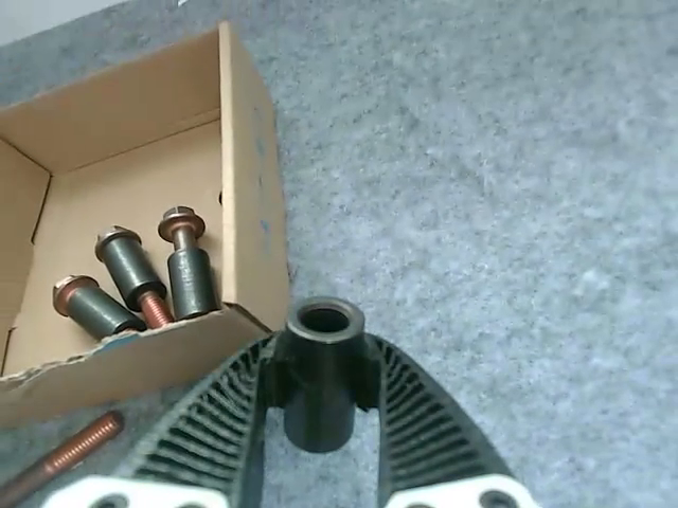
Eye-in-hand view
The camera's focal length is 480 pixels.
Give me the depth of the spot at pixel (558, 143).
Depth: 19.9 cm.

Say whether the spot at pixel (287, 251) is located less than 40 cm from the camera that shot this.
yes

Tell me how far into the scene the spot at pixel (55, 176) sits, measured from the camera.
I'd say 28.9 cm.

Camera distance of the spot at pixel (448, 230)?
Maybe 19.4 cm.

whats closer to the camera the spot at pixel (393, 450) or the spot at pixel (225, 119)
The spot at pixel (393, 450) is closer.

